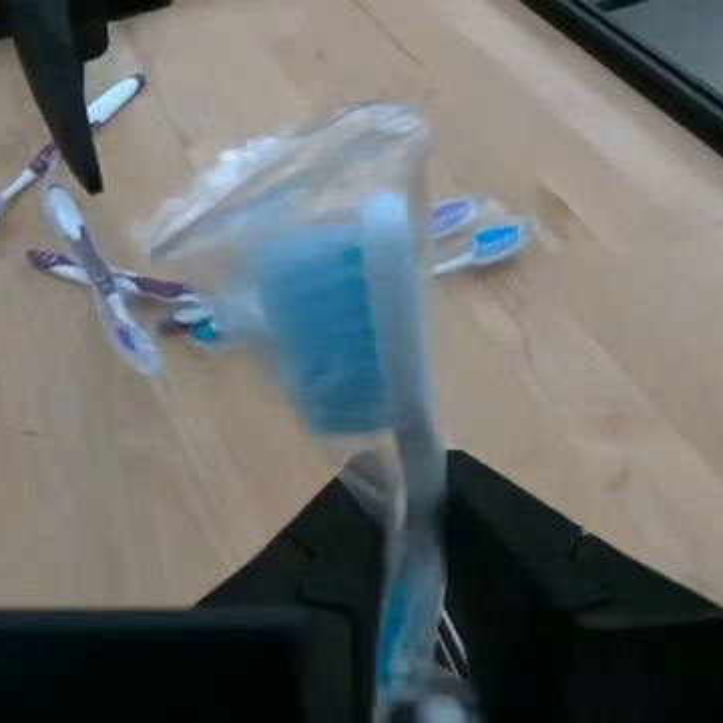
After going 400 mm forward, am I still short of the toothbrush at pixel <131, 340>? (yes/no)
no

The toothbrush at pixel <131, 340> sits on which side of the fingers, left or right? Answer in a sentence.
The toothbrush at pixel <131, 340> lies to the gripper's left.

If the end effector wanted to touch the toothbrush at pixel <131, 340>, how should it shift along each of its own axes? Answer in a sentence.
The hand-frame displacement from the fingertips to the toothbrush at pixel <131, 340> is 123 mm to the left, 51 mm down and 223 mm forward.

